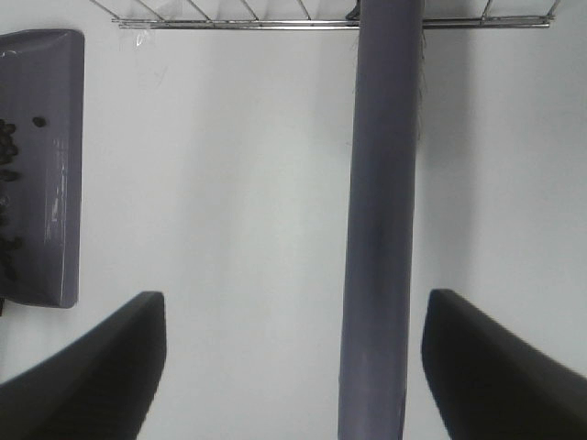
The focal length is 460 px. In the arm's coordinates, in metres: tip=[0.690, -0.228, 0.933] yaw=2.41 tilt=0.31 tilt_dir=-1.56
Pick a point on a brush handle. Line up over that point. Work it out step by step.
Brush handle: at (382, 229)
Where the gripper would land: (349, 210)
Offset right in the image ~ 0.022 m
Offset up in the image ~ 0.012 m (measured parallel to the ground, though from here the point appears below the landing spot)
Image right, in the arm's axes = (cos(yaw), sin(yaw)) = (cos(2.41), sin(2.41)) = (-0.744, 0.668)
Image up, in the arm's axes = (-sin(yaw), cos(yaw)) = (-0.668, -0.744)
Move = offset right * image right + offset up * image up = 0.022 * (-0.744, 0.668) + 0.012 * (-0.668, -0.744) = (-0.024, 0.006) m
Target = tip + move = (0.690, -0.228) + (-0.024, 0.006) = (0.666, -0.222) m
Distance to move = sqrt((-0.024)**2 + 0.006**2) = 0.025 m
Lined up already (within 0.02 m)? 0.025 >= 0.02, so no
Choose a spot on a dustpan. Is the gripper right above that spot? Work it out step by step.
Dustpan: at (47, 137)
Where the gripper would land: (349, 210)
Offset right in the image ~ -0.247 m
Offset up in the image ~ 0.049 m
Image right, in the arm's axes = (cos(yaw), sin(yaw)) = (cos(2.41), sin(2.41)) = (-0.744, 0.668)
Image up, in the arm's axes = (-sin(yaw), cos(yaw)) = (-0.668, -0.744)
Move = offset right * image right + offset up * image up = -0.247 * (-0.744, 0.668) + 0.049 * (-0.668, -0.744) = (0.151, -0.201) m
Target = tip + move = (0.690, -0.228) + (0.151, -0.201) = (0.841, -0.429) m
Distance to move = sqrt(0.151**2 + (-0.201)**2) = 0.251 m
Lined up (within 0.02 m)? 0.251 >= 0.02, so no
